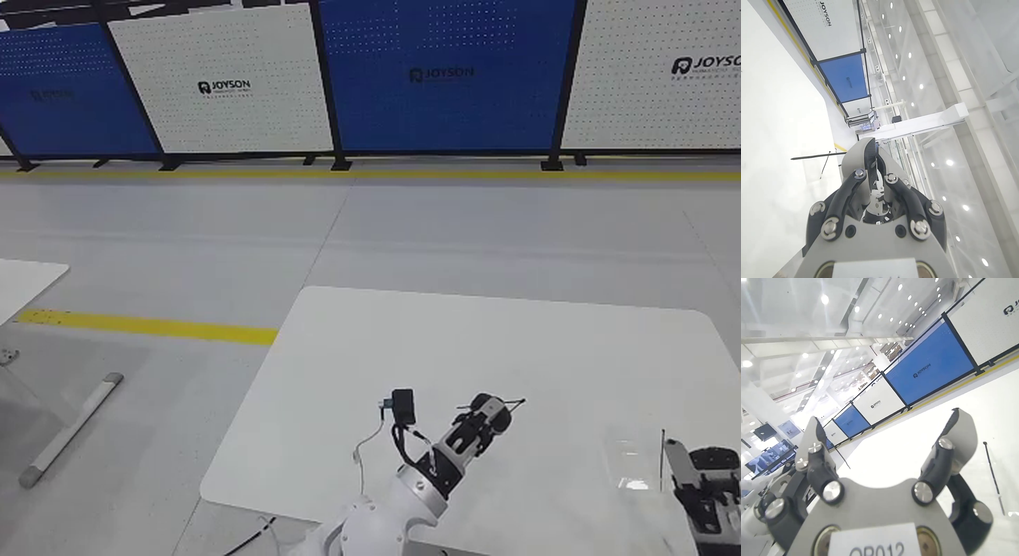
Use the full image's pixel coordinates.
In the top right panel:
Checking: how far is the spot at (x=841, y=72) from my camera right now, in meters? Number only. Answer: 1.987
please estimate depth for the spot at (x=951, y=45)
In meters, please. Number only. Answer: 2.910
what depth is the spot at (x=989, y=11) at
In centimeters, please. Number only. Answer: 227.4
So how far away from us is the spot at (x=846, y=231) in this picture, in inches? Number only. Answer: 2.3
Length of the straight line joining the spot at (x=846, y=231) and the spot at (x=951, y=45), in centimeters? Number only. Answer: 400.8
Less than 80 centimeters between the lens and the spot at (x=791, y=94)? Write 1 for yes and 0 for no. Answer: 1
